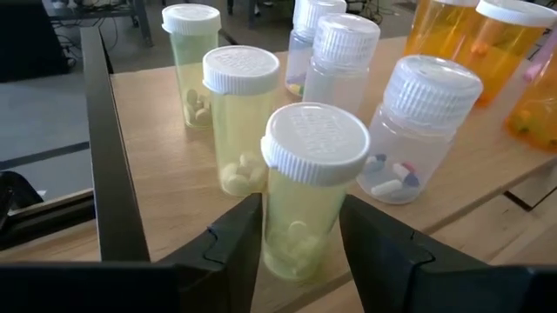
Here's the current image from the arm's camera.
Question: Would you say the black frame bar at (109, 156) is less than 7.2 in from the gripper's fingertips?
Answer: Yes

